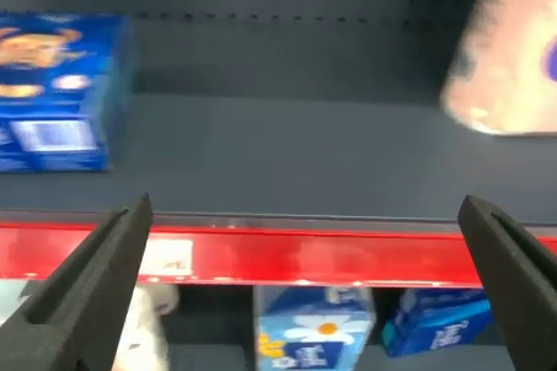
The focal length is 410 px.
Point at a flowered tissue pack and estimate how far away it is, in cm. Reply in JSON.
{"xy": [314, 320], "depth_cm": 47.4}
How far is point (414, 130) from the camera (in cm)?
34.0
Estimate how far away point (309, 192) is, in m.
0.290
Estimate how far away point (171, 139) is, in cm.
31.9
